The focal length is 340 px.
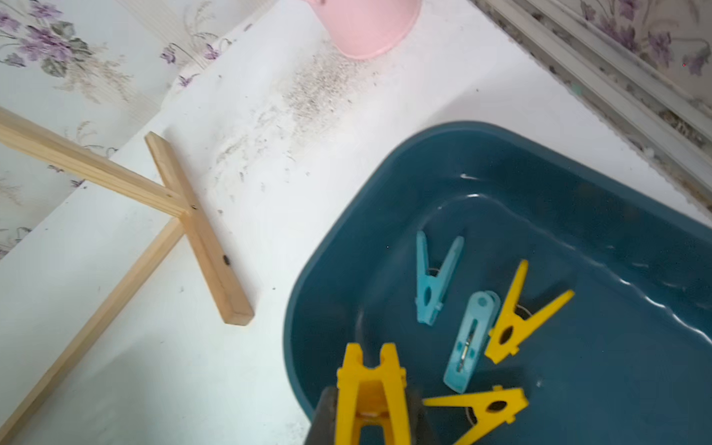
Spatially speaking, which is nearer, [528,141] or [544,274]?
[528,141]

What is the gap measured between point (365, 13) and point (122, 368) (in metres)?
0.389

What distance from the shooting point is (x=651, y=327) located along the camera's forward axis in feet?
0.528

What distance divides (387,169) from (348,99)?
149 millimetres

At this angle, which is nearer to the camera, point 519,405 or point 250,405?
point 519,405

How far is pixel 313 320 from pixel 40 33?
18.87 inches

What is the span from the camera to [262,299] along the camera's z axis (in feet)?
0.947

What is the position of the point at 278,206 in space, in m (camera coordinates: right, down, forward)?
(-0.070, -0.014, 0.313)

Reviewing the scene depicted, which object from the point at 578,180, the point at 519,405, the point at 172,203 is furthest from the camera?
the point at 172,203

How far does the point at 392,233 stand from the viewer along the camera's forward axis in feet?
0.735

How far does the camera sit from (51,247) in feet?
1.612

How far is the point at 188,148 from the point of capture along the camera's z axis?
0.410 meters

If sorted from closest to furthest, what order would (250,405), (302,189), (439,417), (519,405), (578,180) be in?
(578,180) < (519,405) < (439,417) < (250,405) < (302,189)

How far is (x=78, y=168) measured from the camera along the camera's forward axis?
0.266 m

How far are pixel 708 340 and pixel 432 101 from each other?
21.3cm

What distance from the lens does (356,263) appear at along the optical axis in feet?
0.705

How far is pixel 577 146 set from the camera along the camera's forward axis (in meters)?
0.205

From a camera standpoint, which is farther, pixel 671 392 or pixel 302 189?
pixel 302 189

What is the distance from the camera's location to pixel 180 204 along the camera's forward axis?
337mm

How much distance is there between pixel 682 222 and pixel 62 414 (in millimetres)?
523

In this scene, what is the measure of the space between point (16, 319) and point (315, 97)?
0.493 m

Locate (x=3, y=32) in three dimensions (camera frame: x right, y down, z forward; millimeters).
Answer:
(-398, -200, 397)

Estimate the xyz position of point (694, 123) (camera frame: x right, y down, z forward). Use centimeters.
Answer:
(23.1, -6.3, 21.7)
